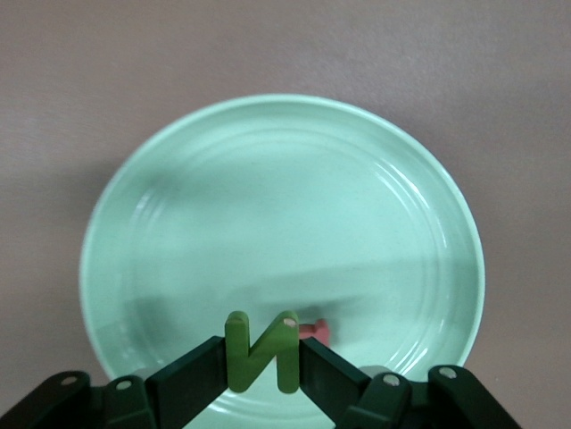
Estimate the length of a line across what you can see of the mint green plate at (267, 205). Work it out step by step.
Physical span ~ 18.9 cm
Opposite edges: (87, 234), (478, 238)
Apparent span = sqrt((478 - 87)**2 + (238 - 234)**2) = 391 px
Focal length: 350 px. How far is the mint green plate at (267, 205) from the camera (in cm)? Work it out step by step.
Depth = focal length * physical span / apparent span = 350 * 18.9 / 391 = 16.9 cm
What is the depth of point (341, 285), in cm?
18.7
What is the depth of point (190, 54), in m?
0.166
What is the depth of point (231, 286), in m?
0.189
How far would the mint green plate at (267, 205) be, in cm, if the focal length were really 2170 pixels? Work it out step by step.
Depth = focal length * physical span / apparent span = 2170 * 18.9 / 391 = 104.9 cm
